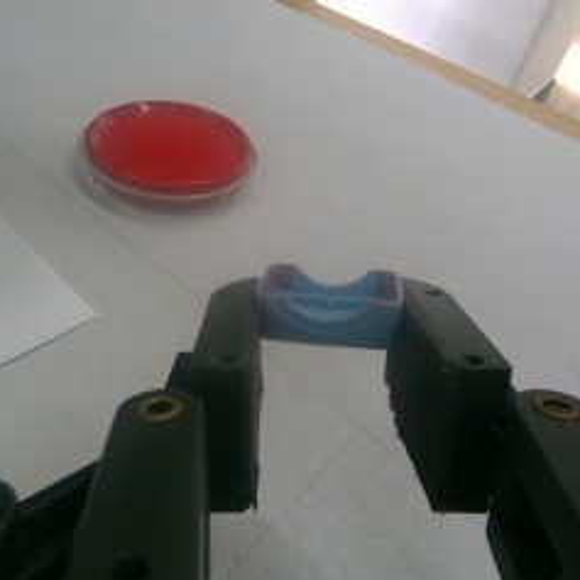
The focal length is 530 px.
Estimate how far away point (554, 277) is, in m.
0.25
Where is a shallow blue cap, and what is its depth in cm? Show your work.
Pixel: (329, 304)
Edges: (257, 302), (401, 310)
Apparent size = √((401 − 257)² + (310 − 302)²) = 144 px
Actual size ≈ 2.3 cm
Distance = focal length × actual size ÷ apparent size = 530 × 2.3 ÷ 144 = 8.5 cm
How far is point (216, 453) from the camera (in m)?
0.07
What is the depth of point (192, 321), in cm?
19.0
